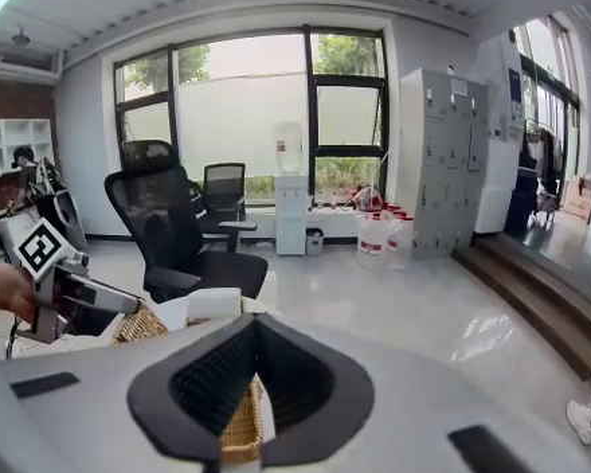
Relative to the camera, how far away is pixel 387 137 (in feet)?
7.572

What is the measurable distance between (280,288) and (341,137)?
74.64 inches

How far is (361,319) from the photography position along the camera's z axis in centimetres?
144.9

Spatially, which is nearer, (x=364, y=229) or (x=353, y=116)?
(x=364, y=229)

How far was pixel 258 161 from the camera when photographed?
2376 millimetres

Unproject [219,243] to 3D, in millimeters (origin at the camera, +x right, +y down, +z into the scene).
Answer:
(-929, 103, 2389)

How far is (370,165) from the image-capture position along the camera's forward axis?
2499 mm

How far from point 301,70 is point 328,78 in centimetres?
33.5

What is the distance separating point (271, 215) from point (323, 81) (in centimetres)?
172.3

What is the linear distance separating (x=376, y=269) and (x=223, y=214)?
1.655 metres

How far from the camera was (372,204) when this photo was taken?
2.356 meters

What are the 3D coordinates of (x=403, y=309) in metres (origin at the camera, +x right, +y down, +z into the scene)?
(0.846, 0.570, 1.514)

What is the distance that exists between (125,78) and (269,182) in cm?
264.7

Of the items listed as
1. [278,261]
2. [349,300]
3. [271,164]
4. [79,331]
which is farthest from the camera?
[271,164]

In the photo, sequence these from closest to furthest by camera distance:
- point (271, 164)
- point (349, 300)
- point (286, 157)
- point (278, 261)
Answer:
point (349, 300), point (286, 157), point (278, 261), point (271, 164)

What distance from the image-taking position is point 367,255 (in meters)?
1.987

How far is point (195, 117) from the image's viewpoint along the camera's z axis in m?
2.082

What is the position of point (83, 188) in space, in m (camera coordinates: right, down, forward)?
(-3.108, -0.644, 1.971)

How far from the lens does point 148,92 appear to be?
186.4cm

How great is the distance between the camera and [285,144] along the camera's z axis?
5.853 ft

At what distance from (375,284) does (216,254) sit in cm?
137.8

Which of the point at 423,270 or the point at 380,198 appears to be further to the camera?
the point at 380,198

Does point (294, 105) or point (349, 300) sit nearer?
point (349, 300)
